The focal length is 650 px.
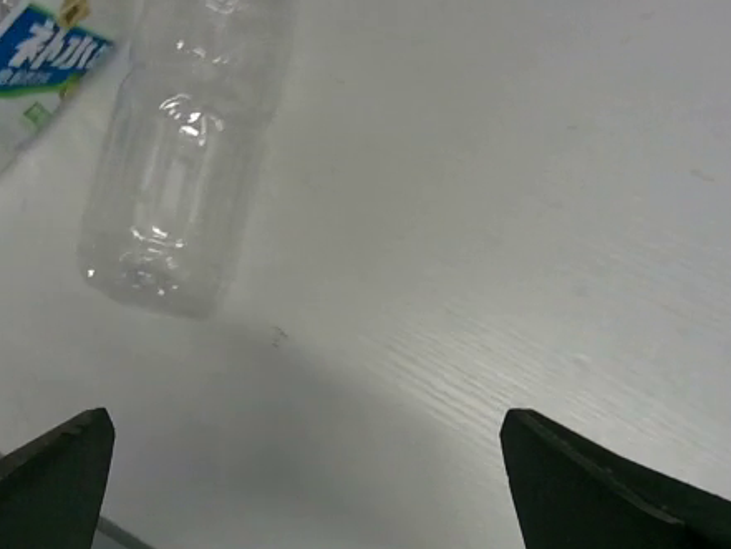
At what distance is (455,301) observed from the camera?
1.000 feet

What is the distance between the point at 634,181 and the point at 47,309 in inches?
11.24

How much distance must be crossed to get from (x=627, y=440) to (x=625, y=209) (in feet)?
0.343

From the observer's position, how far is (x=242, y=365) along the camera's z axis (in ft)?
0.988

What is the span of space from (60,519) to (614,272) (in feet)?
0.854

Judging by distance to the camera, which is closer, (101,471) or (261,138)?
(101,471)

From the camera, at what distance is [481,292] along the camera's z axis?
305 millimetres

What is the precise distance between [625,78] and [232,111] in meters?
0.187

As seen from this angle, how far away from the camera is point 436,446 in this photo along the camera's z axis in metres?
0.293

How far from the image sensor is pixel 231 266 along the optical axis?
0.310 m

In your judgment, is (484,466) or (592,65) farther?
(592,65)

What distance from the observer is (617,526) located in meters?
0.094

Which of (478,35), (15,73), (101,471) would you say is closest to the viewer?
(101,471)

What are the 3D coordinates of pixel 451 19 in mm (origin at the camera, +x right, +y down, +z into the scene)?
(41, -124, 330)

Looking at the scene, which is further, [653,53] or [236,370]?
[653,53]

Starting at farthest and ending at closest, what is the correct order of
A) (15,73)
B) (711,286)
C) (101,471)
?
(711,286), (15,73), (101,471)

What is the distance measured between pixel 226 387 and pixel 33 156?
15.4cm

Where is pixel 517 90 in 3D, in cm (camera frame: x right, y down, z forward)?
(7.2, -8.7, 32.3)

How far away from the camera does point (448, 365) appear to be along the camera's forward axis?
299 millimetres

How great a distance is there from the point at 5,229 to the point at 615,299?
0.296 metres

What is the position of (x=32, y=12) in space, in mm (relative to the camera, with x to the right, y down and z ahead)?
(-142, -112, 274)

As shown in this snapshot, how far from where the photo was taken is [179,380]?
300 mm

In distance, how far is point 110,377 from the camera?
301 millimetres
